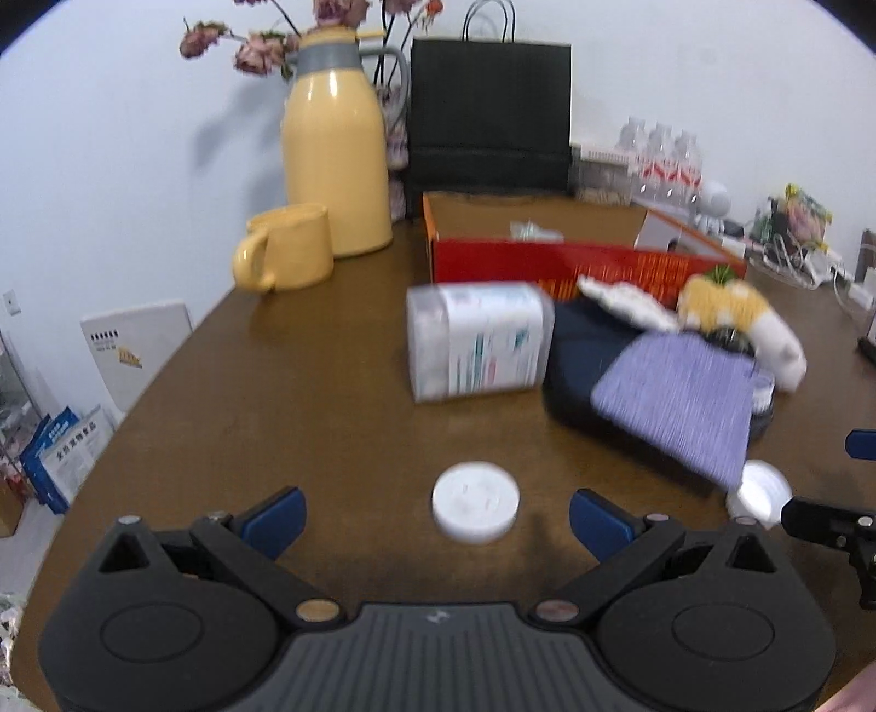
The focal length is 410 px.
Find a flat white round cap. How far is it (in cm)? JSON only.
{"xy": [474, 509], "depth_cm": 18.1}
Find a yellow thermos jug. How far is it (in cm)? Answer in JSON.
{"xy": [334, 159], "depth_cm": 42.2}
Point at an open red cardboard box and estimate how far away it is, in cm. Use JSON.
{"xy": [547, 263], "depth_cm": 31.7}
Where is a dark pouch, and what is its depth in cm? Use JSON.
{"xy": [580, 350], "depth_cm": 25.3}
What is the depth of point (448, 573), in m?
0.17
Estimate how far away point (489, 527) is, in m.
0.17
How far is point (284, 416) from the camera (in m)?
0.25
